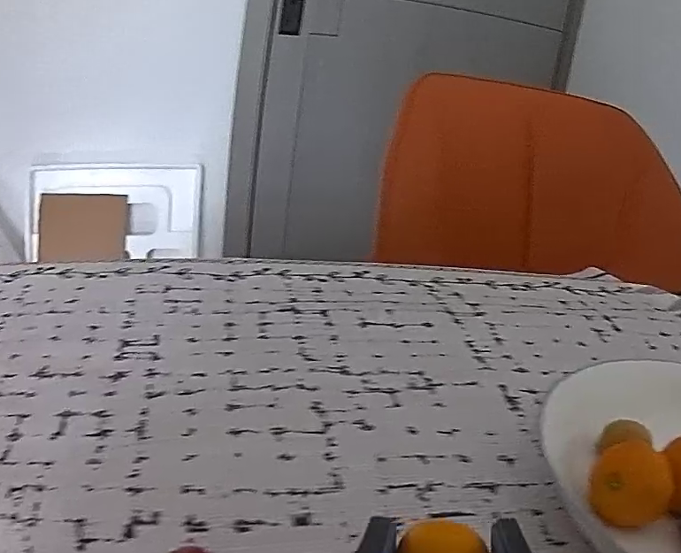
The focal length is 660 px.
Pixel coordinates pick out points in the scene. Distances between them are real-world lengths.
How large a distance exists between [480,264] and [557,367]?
40.8 cm

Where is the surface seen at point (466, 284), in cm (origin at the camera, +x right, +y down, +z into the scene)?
(10.2, 0.6, 53.1)

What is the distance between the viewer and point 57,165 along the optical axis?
5.329ft

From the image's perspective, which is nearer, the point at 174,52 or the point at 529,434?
the point at 529,434

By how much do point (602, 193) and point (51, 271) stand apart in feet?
2.305

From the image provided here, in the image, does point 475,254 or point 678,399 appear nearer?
point 678,399

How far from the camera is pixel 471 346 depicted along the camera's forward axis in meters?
0.423

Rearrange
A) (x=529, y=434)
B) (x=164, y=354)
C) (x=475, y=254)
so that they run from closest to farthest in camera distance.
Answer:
(x=529, y=434)
(x=164, y=354)
(x=475, y=254)

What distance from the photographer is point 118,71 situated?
1.579m

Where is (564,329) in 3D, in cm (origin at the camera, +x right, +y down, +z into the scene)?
(16.2, 3.7, 45.8)

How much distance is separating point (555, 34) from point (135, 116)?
1.154 m

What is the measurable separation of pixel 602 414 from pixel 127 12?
62.26 inches

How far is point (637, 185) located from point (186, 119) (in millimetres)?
1178

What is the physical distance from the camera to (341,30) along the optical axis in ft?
5.326

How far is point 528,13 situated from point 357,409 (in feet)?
5.378

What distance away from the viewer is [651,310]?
0.519 meters

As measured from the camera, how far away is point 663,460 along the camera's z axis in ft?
0.837

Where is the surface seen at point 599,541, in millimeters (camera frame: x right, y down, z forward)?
(97, 100, 221)

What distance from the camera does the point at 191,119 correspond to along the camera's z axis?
1.657 m

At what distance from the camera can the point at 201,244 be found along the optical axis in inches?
69.65

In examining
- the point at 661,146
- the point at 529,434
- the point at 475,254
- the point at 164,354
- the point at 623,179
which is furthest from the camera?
the point at 661,146

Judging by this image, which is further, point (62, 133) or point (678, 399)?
point (62, 133)

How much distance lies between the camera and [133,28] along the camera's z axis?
154.5cm
